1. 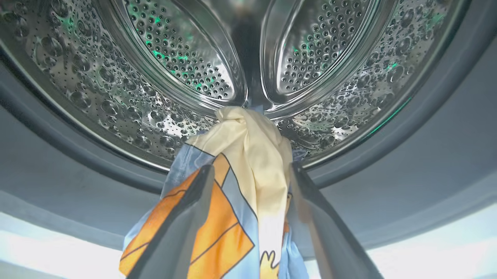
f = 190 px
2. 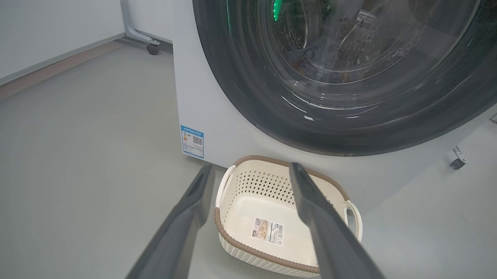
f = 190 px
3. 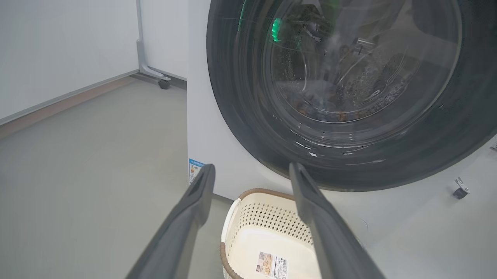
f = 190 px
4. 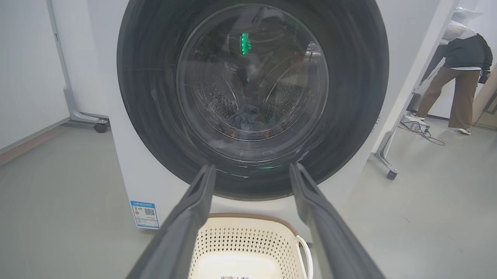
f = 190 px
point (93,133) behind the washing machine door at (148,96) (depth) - 492 mm
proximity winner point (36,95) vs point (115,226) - point (115,226)
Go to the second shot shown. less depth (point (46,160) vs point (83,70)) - point (46,160)
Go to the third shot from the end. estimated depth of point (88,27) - 663 mm
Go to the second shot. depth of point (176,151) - 506 mm
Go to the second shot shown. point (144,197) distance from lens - 414 mm
